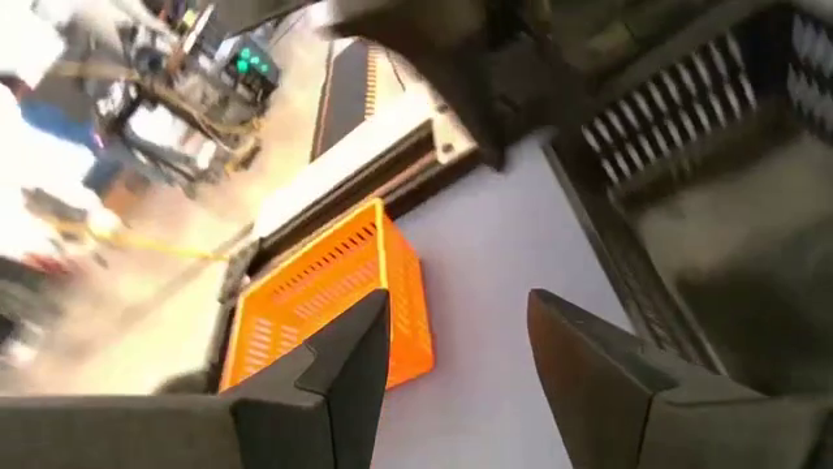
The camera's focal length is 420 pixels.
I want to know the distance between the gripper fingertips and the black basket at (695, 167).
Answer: It measures 16.4 cm.
